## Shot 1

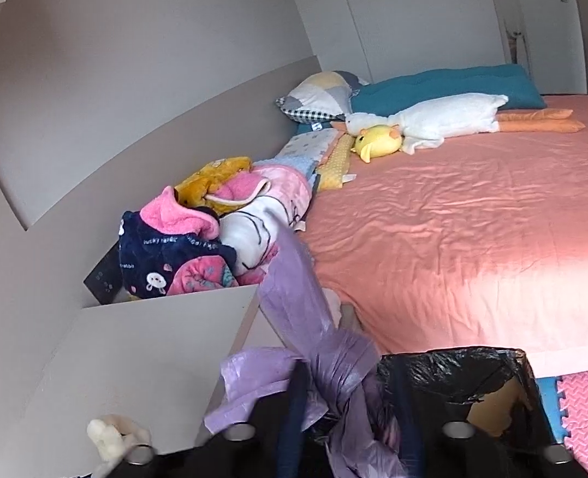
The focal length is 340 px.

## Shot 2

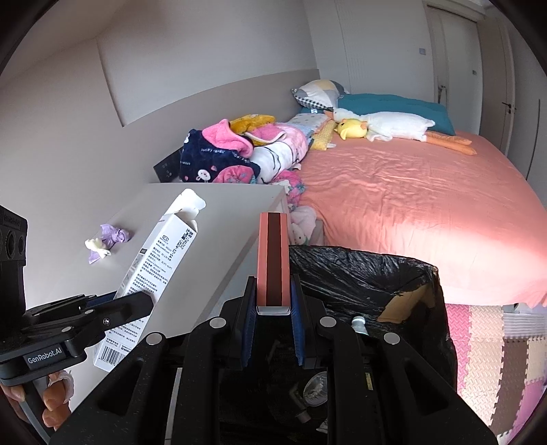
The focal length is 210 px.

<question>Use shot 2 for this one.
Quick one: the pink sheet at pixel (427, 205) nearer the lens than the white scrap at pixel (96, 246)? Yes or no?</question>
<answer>no</answer>
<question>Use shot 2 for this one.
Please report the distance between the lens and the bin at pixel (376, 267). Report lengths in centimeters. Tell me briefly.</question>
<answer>The depth of the bin at pixel (376, 267) is 34.6cm.</answer>
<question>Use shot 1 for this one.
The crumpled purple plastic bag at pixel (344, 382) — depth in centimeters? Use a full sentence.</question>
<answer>From where the picture was taken, the crumpled purple plastic bag at pixel (344, 382) is about 10.7cm away.</answer>
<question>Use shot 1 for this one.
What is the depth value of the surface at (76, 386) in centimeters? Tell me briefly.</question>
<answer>The depth of the surface at (76, 386) is 41.3cm.</answer>
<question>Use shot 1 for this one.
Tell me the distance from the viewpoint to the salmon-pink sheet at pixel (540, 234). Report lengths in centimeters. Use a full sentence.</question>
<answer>The photo places the salmon-pink sheet at pixel (540, 234) at a depth of 67.0cm.</answer>
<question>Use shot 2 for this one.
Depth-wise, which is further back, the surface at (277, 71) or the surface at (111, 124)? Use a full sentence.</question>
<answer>Depth comparison of the surface at (277, 71) and the surface at (111, 124): the farther is the surface at (277, 71).</answer>
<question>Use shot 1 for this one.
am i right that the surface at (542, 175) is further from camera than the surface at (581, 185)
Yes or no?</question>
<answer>yes</answer>
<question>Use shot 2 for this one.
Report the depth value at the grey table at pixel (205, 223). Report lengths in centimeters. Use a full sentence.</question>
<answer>The grey table at pixel (205, 223) lies at roughly 36.5cm from the camera.</answer>
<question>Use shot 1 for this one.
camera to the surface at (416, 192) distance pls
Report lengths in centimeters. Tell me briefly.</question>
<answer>The surface at (416, 192) is at a depth of 103.4cm.</answer>
